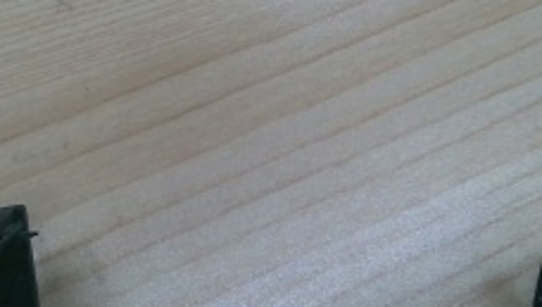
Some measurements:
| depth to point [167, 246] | 0.10 m. |
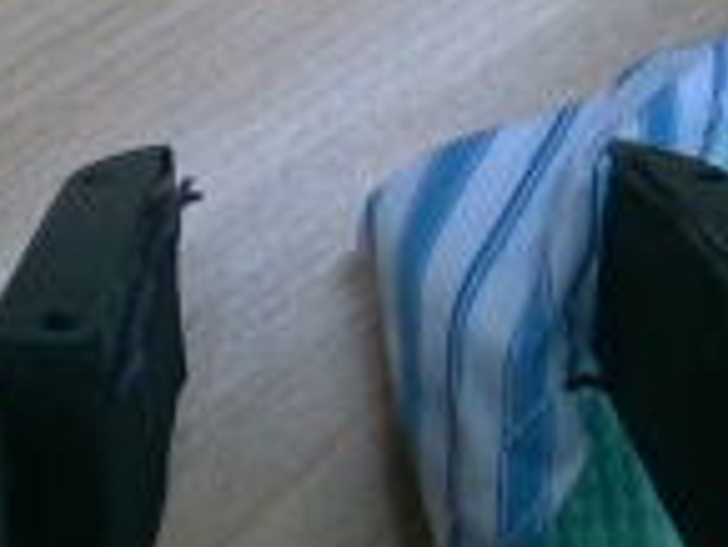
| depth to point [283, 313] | 0.13 m. |
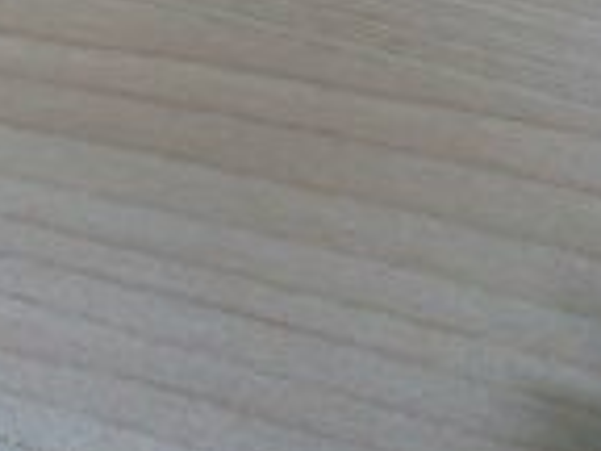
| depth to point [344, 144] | 0.12 m. |
